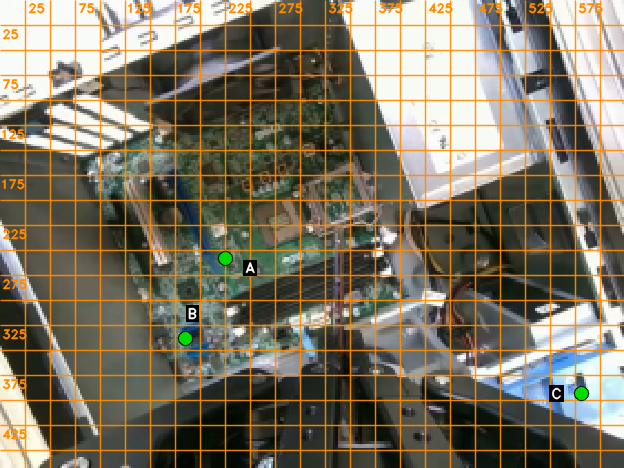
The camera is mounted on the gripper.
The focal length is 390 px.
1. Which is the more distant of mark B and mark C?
mark B
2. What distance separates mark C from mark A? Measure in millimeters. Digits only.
296
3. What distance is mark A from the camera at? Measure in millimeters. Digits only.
375
